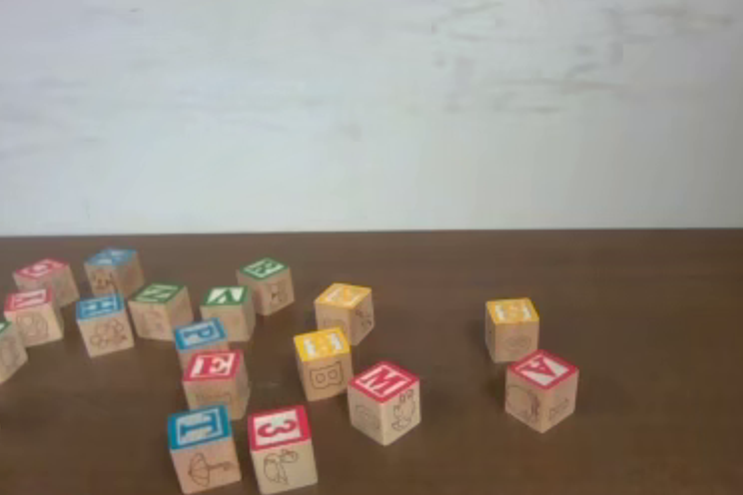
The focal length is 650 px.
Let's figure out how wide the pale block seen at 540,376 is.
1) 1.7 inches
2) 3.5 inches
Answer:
1
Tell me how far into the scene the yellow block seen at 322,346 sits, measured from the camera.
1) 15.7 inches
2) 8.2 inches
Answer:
1
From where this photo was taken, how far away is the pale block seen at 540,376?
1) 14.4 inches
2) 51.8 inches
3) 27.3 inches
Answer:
1
